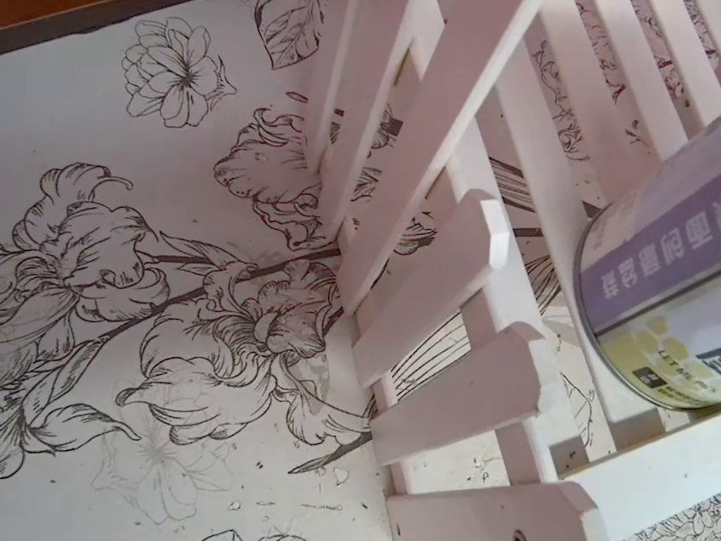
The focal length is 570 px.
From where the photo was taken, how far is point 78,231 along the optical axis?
296mm

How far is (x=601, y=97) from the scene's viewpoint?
0.705 feet

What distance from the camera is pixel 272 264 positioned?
1.003ft

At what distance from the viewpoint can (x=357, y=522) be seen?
0.272m

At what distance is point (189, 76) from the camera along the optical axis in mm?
333

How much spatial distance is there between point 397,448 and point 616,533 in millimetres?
112

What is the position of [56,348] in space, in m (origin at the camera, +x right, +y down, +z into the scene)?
(-0.129, 0.032, 0.278)

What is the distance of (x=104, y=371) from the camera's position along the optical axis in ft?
0.910

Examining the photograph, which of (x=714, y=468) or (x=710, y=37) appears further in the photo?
(x=710, y=37)

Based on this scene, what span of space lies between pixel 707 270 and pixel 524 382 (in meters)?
0.052

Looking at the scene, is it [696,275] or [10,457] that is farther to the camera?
[10,457]

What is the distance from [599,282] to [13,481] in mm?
242

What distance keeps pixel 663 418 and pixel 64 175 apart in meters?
0.285

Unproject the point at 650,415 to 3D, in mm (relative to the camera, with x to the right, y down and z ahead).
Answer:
(94, 44, 171)

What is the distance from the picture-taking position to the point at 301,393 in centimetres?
28.7

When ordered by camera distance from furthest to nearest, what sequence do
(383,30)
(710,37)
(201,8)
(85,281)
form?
(201,8) > (85,281) > (710,37) > (383,30)

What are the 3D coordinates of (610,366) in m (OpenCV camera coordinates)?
(0.081, 0.029, 0.173)

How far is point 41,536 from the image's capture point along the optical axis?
254 mm

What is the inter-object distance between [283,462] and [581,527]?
0.181 meters

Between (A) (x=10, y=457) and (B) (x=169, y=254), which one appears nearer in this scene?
(A) (x=10, y=457)

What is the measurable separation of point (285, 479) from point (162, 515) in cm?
5.1

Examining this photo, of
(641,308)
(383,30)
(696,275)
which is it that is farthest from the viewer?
(383,30)

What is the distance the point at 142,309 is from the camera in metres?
0.289
